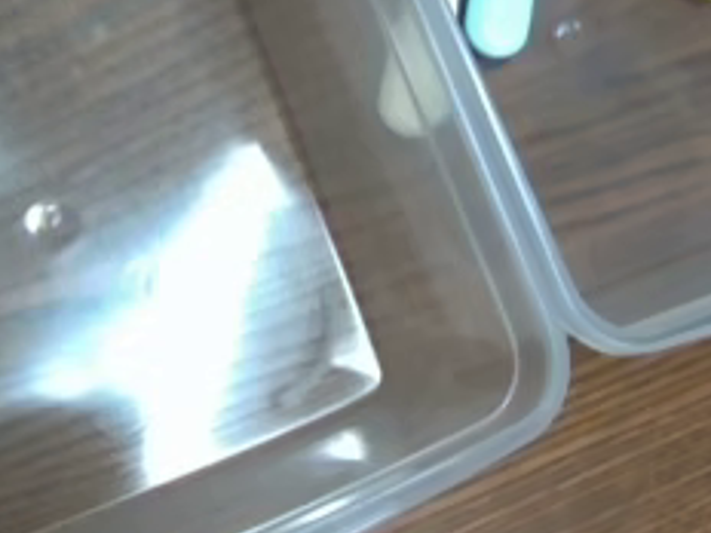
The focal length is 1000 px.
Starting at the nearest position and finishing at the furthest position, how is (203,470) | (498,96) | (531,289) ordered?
(531,289) → (203,470) → (498,96)

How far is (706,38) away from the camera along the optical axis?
0.363 meters

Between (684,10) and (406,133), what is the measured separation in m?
0.167

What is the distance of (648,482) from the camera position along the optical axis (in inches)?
13.17

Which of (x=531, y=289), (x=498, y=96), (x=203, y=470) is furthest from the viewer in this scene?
(x=498, y=96)

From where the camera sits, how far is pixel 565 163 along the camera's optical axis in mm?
342

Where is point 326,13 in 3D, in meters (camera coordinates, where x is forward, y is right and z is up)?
(0.273, -0.009, 0.070)

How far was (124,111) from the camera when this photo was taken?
0.307m

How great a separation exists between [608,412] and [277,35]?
0.162 m

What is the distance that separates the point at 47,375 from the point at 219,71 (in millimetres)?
109

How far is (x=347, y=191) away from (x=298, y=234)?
21 mm

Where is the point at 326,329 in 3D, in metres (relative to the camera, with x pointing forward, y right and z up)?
(0.314, -0.010, -0.019)

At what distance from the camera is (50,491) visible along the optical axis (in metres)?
0.287

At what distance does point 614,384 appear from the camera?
33.6 cm

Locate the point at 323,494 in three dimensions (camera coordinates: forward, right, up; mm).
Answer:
(213, -7, -47)

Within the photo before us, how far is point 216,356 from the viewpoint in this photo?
0.997 ft

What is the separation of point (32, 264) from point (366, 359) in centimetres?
10.6

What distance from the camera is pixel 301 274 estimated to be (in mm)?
314

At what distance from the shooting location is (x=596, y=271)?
0.340 metres

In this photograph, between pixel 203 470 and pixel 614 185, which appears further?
pixel 614 185

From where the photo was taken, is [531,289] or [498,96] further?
[498,96]

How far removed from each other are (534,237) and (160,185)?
131mm
